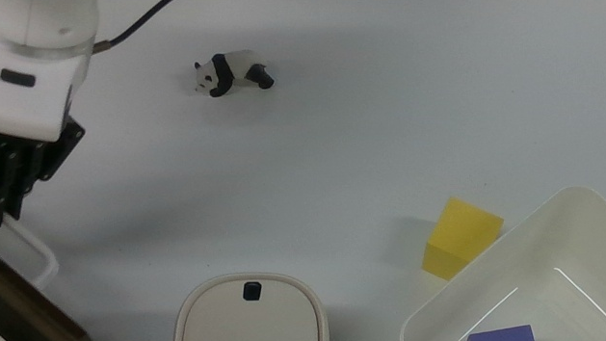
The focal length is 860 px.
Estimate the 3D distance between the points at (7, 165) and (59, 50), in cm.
13.7
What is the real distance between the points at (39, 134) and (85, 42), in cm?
7.4
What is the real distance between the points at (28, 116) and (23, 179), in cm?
17.0
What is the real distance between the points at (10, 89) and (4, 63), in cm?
1.9
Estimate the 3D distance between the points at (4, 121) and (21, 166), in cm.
16.0
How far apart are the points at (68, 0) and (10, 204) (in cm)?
26.0
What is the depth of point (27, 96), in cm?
56.7
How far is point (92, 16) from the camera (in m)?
0.588
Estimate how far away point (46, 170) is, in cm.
73.4
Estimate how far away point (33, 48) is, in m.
0.570
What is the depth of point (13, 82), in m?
0.567
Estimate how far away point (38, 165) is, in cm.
70.8
